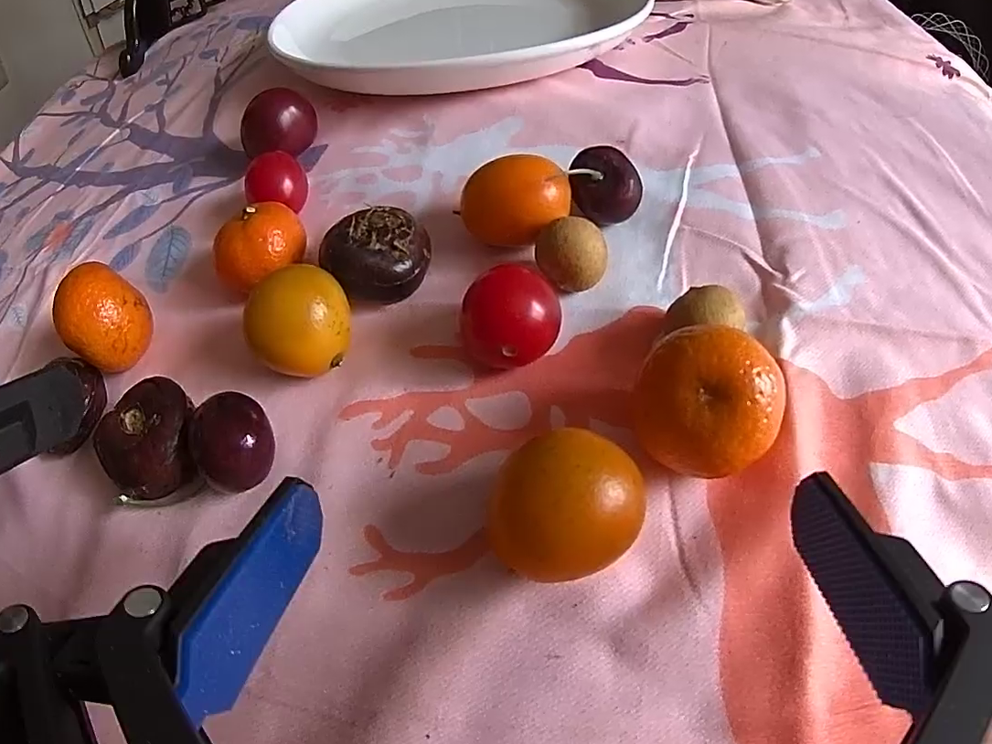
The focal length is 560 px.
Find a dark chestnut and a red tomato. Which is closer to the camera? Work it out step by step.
Dark chestnut: pixel (377, 253), depth ≈ 18.4 cm
Red tomato: pixel (509, 306), depth ≈ 16.3 cm
Compare the depths: 16.3 < 18.4
Closer to the camera: red tomato
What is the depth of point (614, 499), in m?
0.119
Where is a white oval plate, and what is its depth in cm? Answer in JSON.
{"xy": [442, 22], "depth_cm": 35.9}
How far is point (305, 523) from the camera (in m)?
0.099
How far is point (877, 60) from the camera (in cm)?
32.9
